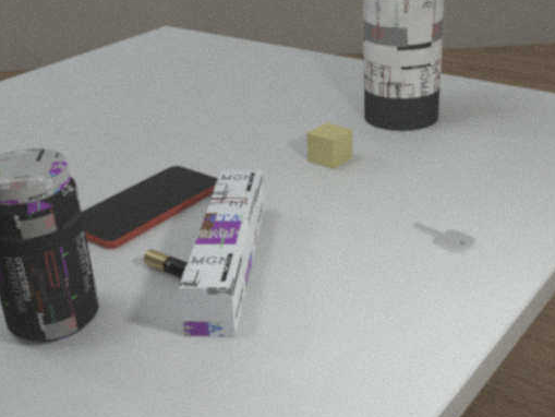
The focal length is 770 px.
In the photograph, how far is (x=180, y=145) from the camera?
34.62 inches

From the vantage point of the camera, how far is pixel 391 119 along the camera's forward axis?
879 mm

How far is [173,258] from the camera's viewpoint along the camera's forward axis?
638 millimetres

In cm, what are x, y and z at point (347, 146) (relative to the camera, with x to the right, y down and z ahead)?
(7.3, -6.5, 81.0)

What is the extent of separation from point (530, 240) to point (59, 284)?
0.386 metres

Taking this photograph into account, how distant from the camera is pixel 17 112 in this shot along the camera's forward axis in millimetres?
1001

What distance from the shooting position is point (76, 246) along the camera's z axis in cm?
55.1

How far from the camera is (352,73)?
1.071 m

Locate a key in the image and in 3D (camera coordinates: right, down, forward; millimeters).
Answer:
(448,239), at (146, 26, 661)

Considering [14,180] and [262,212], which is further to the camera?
[262,212]

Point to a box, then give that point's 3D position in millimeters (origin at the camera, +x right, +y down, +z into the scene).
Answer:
(222, 255), at (-41, 35, 581)

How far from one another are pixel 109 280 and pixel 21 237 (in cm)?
12.9

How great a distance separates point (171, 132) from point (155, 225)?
22.8 cm

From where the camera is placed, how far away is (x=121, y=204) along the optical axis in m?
0.740

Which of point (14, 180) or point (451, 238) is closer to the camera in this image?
point (14, 180)

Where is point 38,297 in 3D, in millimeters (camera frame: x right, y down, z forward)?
(-167, 62, 546)

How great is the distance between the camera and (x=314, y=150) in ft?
2.653

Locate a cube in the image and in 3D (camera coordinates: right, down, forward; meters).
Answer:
(329,145), at (0.054, -0.064, 0.792)

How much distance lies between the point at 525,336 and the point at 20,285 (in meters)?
1.238

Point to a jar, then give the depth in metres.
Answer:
(36,243), 0.527 metres
